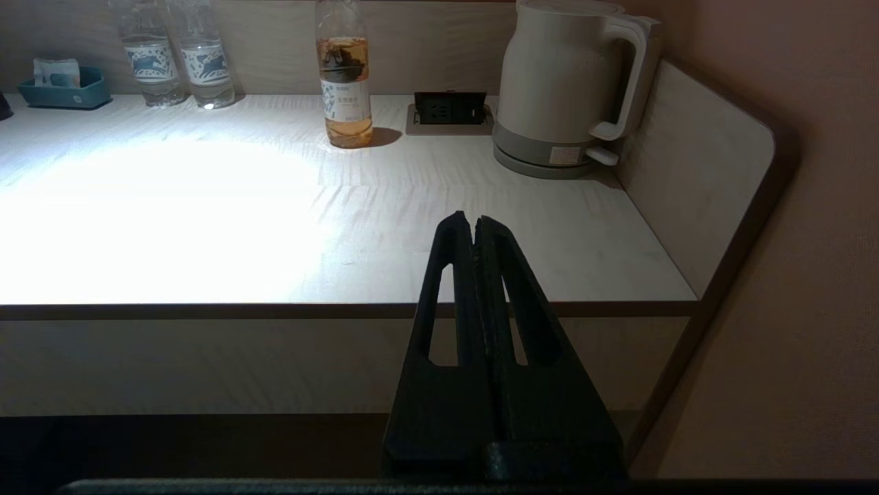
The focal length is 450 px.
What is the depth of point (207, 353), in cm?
40.8
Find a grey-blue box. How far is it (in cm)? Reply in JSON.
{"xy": [86, 97], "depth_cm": 71.1}
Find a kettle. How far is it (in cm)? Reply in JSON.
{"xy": [553, 131], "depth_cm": 52.1}
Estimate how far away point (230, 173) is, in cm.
55.7
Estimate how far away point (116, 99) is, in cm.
76.1
